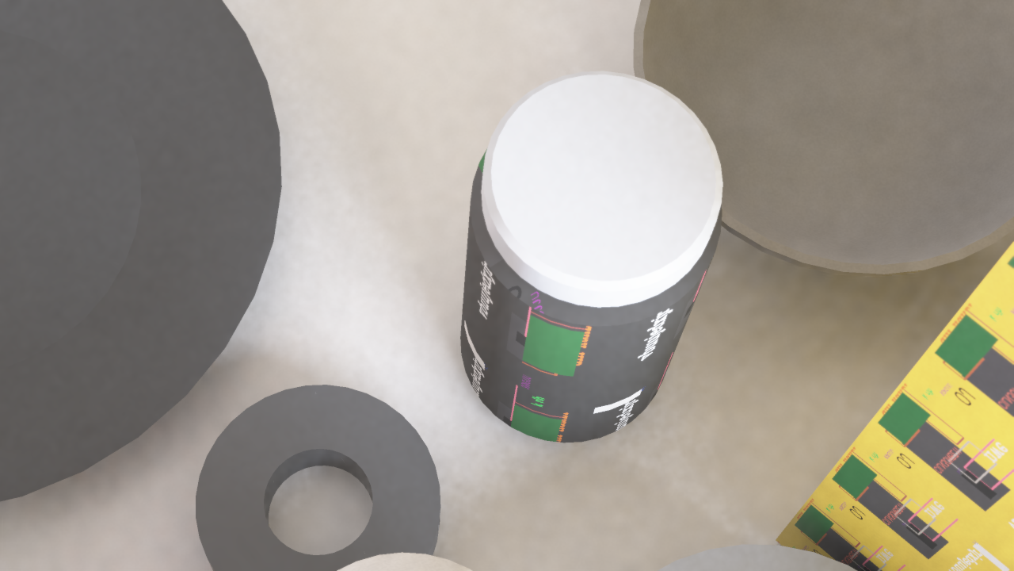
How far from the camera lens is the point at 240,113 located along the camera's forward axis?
1.962 feet

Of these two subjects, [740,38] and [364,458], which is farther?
[740,38]

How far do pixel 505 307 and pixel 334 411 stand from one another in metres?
0.094

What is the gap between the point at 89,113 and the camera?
610 mm

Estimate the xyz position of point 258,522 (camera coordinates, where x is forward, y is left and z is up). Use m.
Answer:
(0.550, 0.073, -0.069)

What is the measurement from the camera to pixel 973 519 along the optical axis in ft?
1.493

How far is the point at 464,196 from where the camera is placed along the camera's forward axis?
0.610 meters

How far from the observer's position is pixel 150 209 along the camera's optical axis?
59.8cm

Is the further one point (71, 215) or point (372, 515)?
point (71, 215)

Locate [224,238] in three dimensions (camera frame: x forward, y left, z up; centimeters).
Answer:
(58.5, 8.8, 1.5)

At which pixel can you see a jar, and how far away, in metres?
(585, 252), 0.461 metres

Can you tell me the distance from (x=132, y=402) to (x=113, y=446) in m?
0.015

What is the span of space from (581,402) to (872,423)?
10.6 centimetres

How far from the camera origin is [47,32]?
61.8cm

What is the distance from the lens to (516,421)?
57.0 cm

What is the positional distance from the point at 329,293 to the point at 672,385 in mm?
112

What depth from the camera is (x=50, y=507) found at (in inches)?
22.36

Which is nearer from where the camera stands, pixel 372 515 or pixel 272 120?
pixel 372 515
